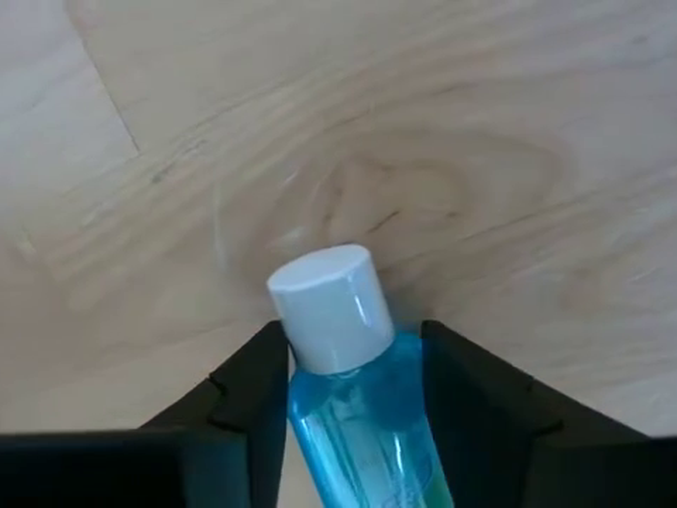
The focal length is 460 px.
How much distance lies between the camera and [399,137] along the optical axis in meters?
0.098

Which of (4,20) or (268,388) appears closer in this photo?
(268,388)

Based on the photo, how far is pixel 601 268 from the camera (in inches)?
4.15

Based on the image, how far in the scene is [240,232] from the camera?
0.351 feet

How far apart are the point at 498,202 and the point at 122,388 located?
11.0cm

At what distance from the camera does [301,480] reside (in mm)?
131

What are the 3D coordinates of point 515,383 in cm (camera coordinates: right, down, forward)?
(2.8, 2.1, 7.5)

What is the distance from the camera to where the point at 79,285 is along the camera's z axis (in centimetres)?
11.4

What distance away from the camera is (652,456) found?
42mm

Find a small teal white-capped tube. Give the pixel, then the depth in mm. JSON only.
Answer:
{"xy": [337, 354], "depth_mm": 96}

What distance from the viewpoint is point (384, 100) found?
9.6 cm

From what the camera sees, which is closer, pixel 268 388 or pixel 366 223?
pixel 268 388

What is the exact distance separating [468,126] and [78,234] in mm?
95

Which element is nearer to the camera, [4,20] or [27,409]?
[4,20]

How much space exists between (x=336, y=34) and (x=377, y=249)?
0.046 meters

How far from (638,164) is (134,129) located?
0.108m

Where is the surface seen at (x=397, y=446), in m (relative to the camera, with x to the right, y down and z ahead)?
(0.013, 0.043, 0.101)

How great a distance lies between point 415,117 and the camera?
97 mm
